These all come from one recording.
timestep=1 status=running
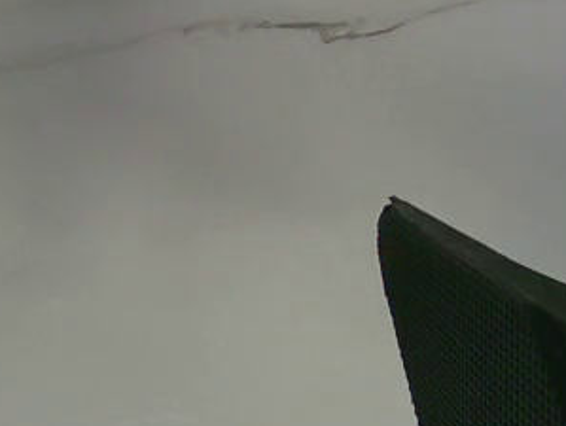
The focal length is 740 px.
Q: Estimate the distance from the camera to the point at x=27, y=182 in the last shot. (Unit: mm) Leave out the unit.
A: 222
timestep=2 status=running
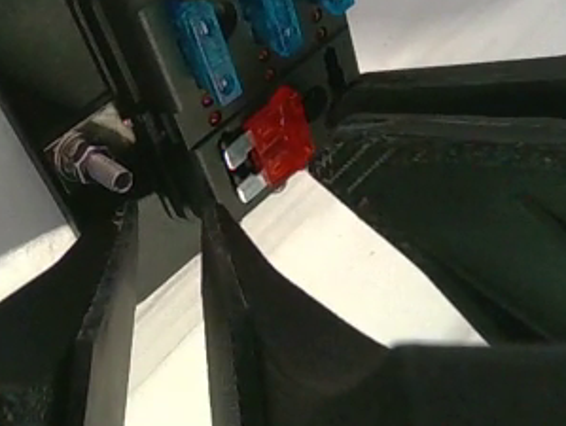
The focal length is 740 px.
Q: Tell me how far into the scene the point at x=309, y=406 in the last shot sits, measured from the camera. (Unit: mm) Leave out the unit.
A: 40
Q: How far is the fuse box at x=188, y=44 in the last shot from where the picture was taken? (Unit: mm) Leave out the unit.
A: 120
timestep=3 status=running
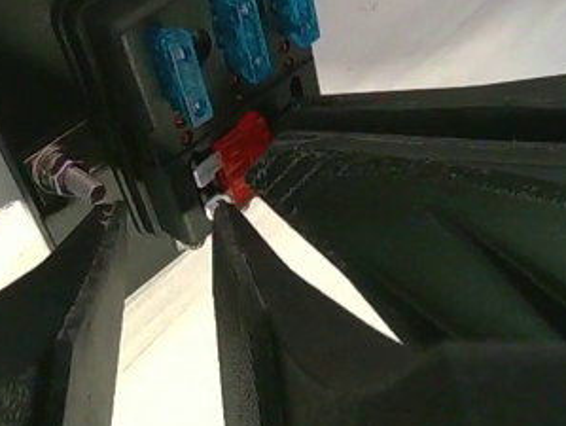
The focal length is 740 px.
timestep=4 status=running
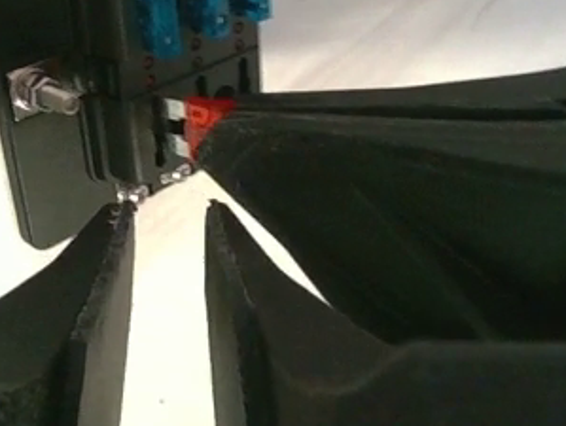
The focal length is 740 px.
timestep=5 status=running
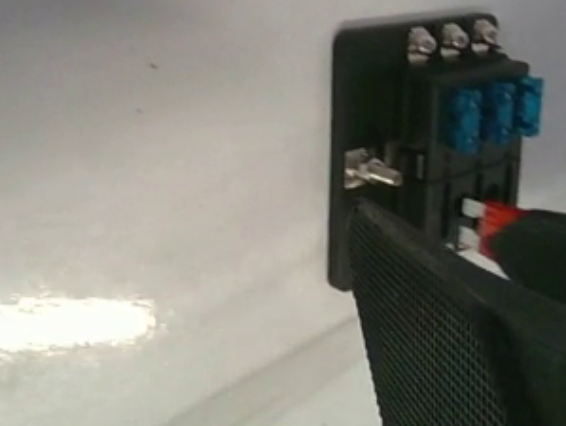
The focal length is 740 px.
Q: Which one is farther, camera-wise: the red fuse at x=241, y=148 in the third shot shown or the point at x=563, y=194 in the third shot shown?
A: red fuse at x=241, y=148 in the third shot shown
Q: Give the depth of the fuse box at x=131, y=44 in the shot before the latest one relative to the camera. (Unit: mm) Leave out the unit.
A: 154
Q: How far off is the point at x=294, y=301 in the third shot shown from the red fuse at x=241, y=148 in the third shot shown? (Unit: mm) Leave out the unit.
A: 59
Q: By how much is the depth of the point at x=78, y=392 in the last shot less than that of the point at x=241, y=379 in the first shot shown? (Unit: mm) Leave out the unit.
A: 39
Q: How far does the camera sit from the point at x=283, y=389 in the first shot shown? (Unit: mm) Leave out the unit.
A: 245
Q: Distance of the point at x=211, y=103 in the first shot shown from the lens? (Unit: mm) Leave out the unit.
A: 242
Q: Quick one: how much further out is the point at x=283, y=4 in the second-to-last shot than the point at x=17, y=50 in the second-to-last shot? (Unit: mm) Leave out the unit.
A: 70
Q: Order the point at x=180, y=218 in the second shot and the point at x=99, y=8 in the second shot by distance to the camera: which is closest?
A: point at x=99, y=8 in the second shot
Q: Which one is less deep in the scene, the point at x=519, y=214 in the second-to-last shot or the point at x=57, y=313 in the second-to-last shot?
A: point at x=57, y=313 in the second-to-last shot
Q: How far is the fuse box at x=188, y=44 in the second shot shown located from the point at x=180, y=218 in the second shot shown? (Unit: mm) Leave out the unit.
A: 46
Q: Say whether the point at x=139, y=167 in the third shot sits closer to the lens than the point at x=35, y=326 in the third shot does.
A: no
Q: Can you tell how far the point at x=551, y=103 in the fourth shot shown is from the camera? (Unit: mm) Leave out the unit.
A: 144
